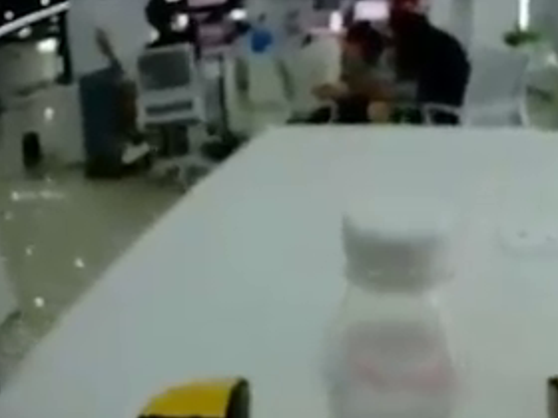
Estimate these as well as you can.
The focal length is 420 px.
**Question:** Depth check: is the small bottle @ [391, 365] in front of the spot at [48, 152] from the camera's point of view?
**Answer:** yes

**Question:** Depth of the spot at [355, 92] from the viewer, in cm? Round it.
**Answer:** 250 centimetres, roughly.

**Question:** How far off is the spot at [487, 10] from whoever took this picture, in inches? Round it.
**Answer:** Somewhere near 179 inches.

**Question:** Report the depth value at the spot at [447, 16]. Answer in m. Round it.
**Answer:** The spot at [447, 16] sits about 4.84 metres away.

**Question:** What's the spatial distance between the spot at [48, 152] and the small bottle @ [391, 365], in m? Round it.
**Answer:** About 4.86 metres apart.

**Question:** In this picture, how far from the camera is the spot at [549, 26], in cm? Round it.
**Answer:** Estimated at 458 centimetres.

